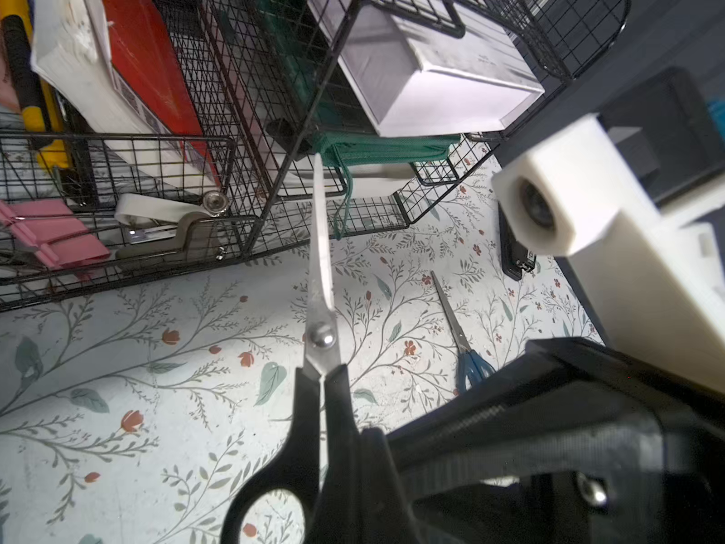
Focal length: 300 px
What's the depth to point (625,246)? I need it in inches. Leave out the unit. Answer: 3
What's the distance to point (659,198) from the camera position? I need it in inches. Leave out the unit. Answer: 3
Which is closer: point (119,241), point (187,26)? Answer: point (119,241)
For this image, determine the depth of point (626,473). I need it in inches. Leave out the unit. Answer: 3
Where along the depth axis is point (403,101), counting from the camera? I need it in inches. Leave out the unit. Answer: 7
